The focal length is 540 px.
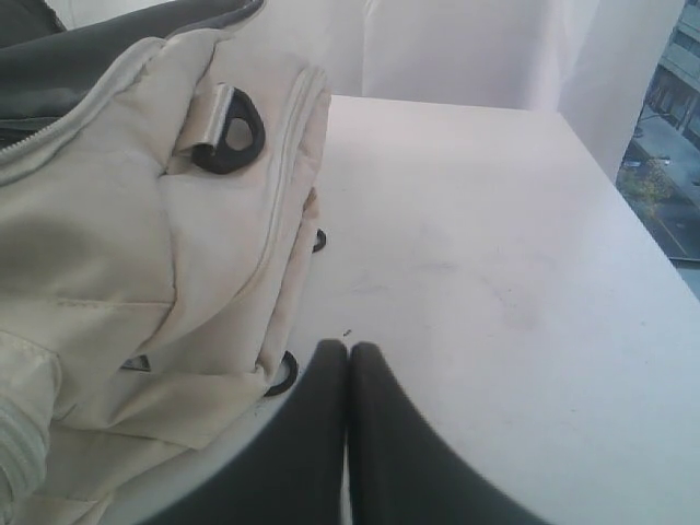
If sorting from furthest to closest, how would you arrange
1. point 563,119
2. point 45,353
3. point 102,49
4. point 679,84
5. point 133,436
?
point 679,84 → point 563,119 → point 102,49 → point 133,436 → point 45,353

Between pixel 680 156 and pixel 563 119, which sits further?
pixel 680 156

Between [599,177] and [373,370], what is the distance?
21.62 inches

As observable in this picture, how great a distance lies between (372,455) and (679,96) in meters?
2.49

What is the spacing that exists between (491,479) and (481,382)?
65mm

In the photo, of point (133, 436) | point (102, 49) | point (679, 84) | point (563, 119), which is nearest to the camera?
point (133, 436)

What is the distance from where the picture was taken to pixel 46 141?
0.622 feet

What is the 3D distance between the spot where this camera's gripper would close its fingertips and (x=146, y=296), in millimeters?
95

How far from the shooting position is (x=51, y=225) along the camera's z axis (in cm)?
17.8

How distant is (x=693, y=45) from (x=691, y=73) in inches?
4.03

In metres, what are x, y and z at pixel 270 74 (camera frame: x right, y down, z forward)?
(-0.043, -0.090, 0.297)

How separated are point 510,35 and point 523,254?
387 mm

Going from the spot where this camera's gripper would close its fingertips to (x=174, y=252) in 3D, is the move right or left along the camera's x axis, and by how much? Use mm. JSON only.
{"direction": "left", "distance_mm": 62}

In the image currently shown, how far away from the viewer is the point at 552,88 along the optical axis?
735 millimetres

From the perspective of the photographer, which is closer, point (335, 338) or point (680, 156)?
point (335, 338)

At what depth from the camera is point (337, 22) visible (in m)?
0.71

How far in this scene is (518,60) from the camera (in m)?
0.73

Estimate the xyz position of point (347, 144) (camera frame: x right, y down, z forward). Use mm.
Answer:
(-1, -107, 618)

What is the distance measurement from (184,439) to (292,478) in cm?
24.1

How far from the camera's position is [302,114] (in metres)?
0.30

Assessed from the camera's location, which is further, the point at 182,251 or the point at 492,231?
the point at 492,231

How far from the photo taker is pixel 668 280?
0.43 meters

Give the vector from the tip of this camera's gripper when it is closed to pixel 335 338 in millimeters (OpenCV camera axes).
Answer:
(-8, 36, 244)

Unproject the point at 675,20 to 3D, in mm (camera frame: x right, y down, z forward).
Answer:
(409, -273, 681)

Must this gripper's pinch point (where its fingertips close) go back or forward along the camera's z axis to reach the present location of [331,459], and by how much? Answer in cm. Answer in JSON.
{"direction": "back", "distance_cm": 4.7}

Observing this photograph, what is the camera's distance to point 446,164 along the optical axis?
586mm

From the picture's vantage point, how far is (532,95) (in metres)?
0.76
